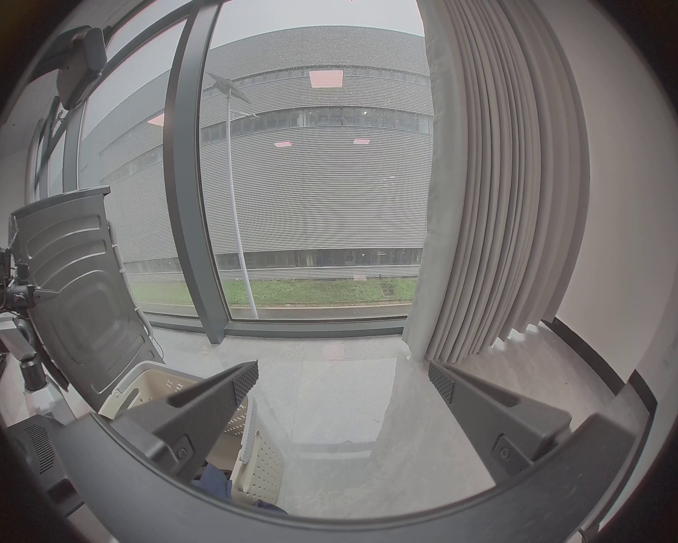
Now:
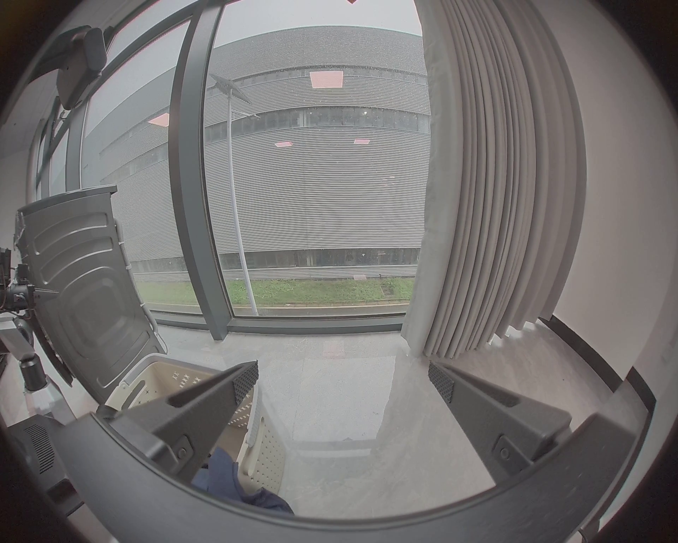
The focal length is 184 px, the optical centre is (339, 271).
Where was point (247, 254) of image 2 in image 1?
[246, 254]
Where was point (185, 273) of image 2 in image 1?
[181, 274]
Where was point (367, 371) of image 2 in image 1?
[367, 376]
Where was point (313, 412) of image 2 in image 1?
[312, 418]
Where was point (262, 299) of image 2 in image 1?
[262, 299]
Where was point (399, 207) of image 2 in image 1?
[401, 208]
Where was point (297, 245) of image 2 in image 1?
[296, 246]
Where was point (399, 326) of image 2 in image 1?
[401, 329]
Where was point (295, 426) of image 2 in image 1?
[293, 432]
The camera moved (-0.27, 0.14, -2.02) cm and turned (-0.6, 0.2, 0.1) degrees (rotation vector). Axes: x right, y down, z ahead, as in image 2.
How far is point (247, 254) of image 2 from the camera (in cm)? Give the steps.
Match in image 1: (246, 254)
Lens distortion: small
Without the rotation = (246, 254) rotated by (0.6, -0.2, -0.1) degrees = (245, 252)
Parallax in x = 245 - 247 = -2 px, too small to triangulate
Depth by eye: about 84.7 cm
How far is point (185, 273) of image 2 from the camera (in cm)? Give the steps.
Match in image 1: (181, 274)
Lens distortion: too large to triangulate
Depth by eye: about 85.4 cm
